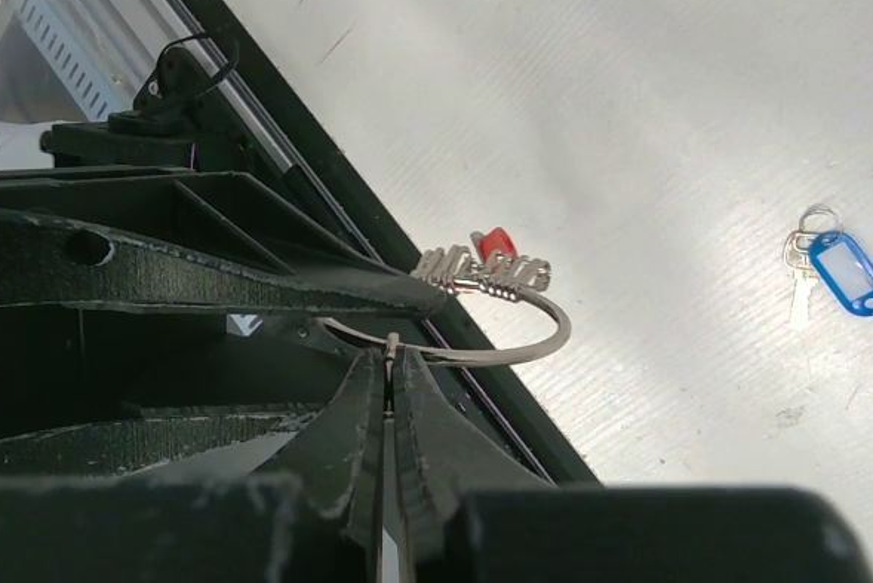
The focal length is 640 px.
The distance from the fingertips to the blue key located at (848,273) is 11.8 inches.
